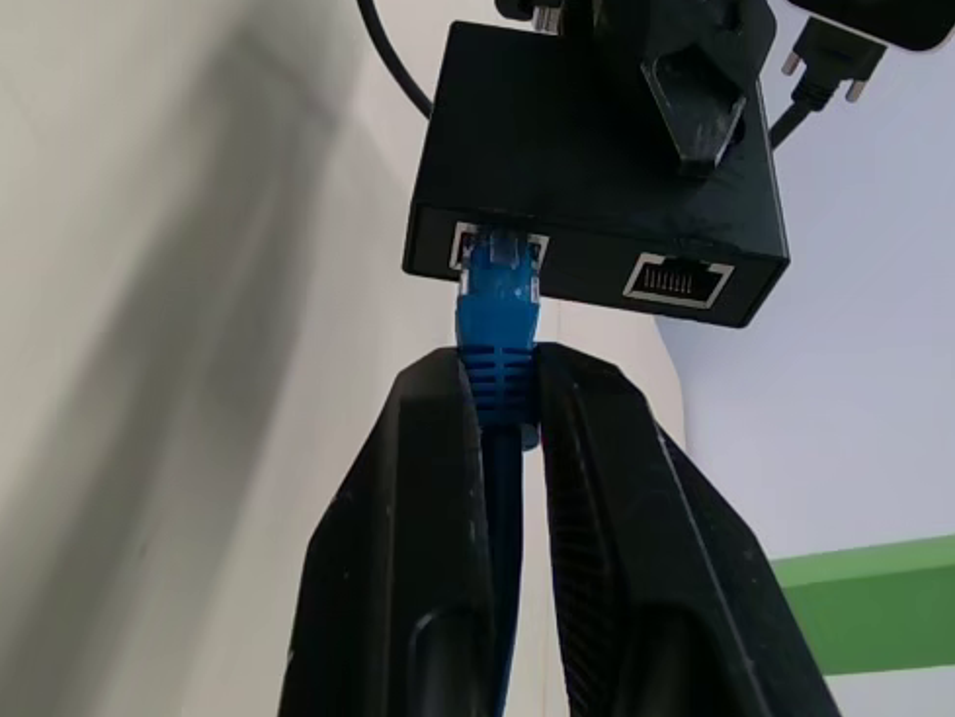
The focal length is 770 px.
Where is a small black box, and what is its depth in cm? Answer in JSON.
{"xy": [534, 153], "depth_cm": 11.4}
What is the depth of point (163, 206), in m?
0.177
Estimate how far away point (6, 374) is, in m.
0.129
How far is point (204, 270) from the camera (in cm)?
18.4
